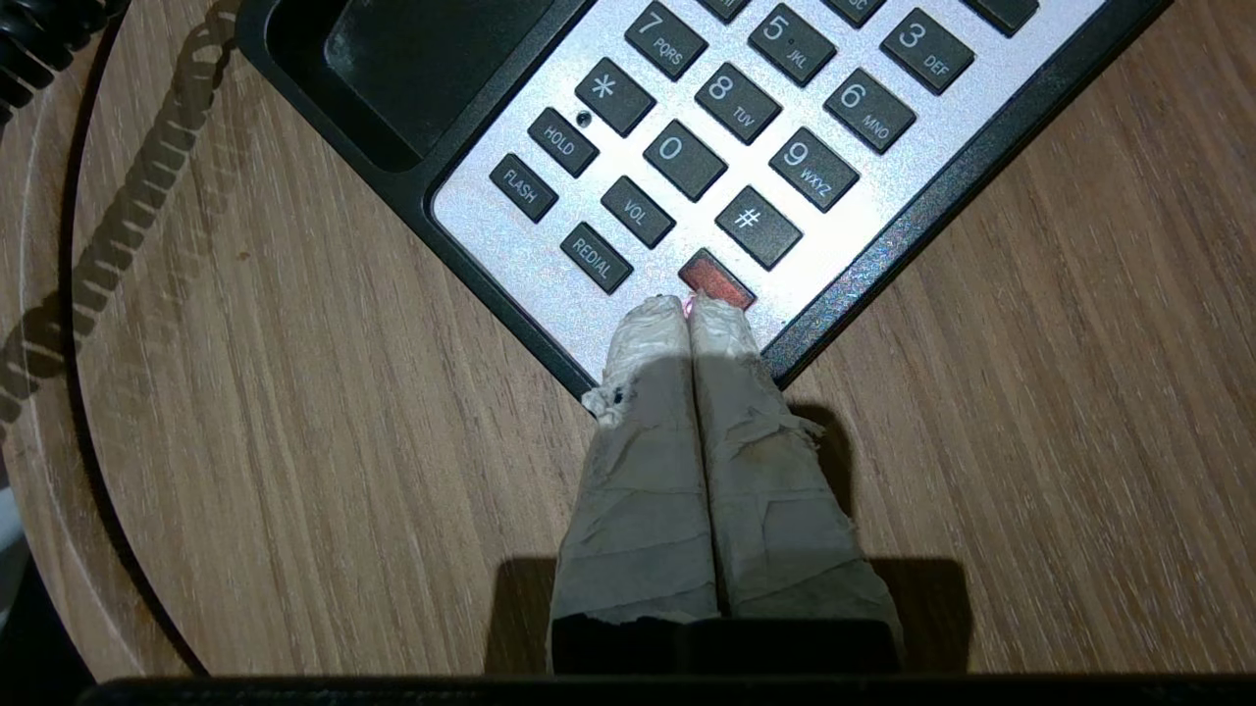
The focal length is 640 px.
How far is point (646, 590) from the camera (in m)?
0.076
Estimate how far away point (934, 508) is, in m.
0.154
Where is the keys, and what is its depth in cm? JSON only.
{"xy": [721, 111], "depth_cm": 12.5}
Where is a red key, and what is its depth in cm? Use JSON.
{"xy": [719, 279], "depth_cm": 12.5}
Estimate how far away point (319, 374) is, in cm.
17.1
